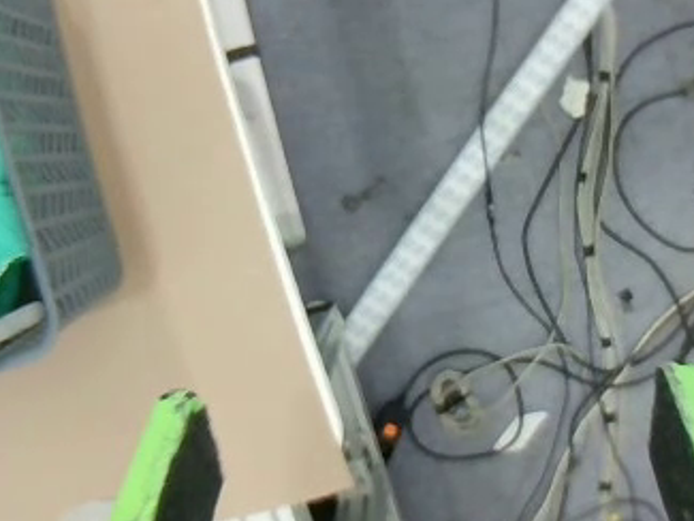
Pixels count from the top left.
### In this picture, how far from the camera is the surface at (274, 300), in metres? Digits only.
0.486

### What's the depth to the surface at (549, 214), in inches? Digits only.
52.7

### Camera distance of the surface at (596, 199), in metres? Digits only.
1.329

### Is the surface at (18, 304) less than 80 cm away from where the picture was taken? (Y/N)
Y

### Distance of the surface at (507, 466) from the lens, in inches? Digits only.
55.3

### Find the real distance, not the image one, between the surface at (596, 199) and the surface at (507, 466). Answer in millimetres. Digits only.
523

